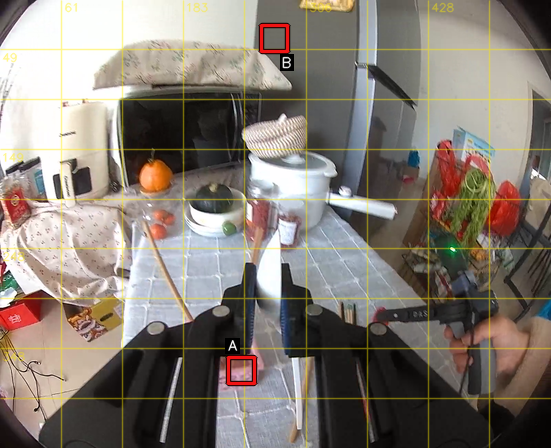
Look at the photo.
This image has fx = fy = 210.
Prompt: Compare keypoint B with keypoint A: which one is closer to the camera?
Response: keypoint A

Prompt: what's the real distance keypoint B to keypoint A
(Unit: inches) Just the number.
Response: 41.3

